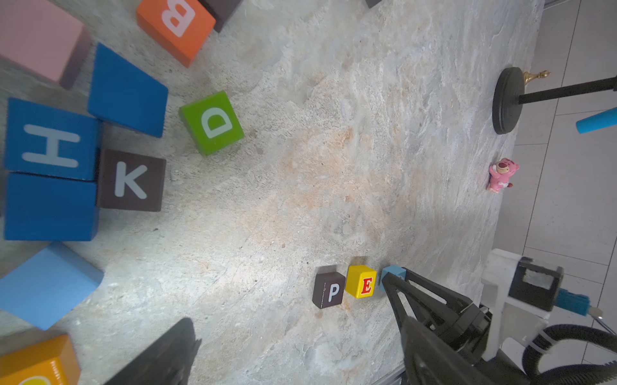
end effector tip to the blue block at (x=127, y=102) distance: 5.2 in
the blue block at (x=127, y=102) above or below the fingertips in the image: above
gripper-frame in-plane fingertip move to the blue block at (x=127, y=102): 3.5 in to the left, 3.2 in up
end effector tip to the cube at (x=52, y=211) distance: 5.0 in
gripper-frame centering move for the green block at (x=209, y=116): 2.2 in to the left, 2.8 in up
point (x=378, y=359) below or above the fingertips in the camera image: below
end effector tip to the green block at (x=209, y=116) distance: 4.7 in
